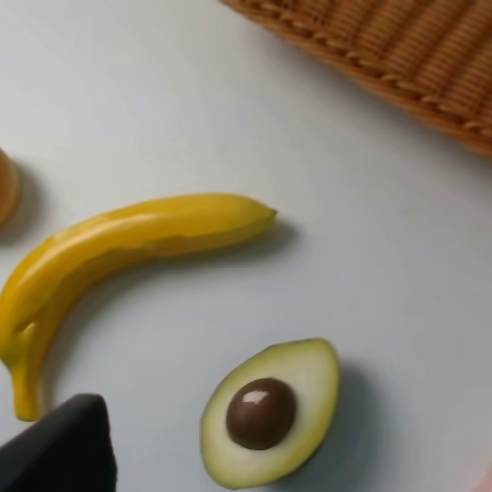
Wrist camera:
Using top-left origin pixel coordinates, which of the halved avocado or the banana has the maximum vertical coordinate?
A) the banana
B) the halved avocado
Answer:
B
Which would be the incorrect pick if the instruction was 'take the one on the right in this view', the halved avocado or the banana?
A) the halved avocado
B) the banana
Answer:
B
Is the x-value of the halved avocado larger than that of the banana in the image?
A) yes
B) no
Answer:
A
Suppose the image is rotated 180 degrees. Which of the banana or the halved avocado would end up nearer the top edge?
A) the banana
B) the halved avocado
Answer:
B
